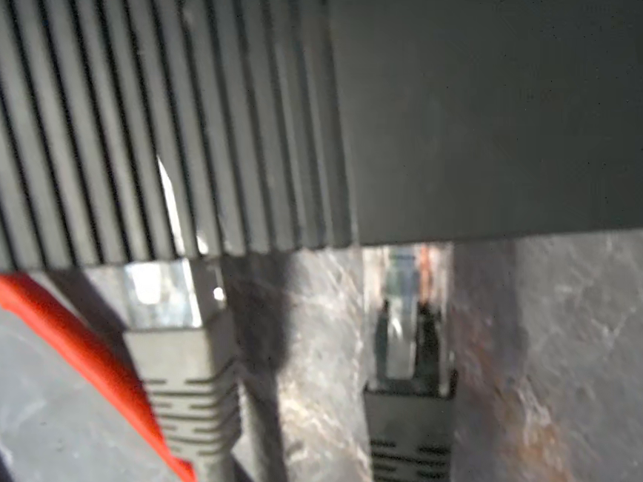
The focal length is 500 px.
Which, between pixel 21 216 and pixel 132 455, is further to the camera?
pixel 132 455

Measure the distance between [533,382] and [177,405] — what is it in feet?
0.20

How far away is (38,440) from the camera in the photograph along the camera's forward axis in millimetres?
113

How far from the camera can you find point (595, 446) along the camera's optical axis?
3.21 inches

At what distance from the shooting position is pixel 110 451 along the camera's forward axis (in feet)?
0.36

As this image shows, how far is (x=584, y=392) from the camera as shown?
0.262ft

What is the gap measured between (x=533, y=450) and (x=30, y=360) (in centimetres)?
9.8

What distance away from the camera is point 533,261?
0.08m

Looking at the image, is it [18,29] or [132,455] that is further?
[132,455]

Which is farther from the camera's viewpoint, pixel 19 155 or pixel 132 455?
pixel 132 455

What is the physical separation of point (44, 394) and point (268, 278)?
0.05m

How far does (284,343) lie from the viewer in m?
0.09

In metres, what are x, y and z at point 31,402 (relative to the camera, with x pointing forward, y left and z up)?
(0.111, 0.056, -0.030)

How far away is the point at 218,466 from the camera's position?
0.09 m

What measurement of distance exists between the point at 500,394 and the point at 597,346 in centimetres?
1.8

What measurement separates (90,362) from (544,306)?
0.08 meters

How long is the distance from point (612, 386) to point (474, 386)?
0.02 metres

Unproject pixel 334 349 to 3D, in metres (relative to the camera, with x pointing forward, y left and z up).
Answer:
(0.090, -0.003, -0.018)

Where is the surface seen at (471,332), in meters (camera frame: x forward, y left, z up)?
(0.083, -0.027, -0.015)

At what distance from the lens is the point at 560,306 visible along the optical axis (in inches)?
3.07

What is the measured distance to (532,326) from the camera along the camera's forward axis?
80mm
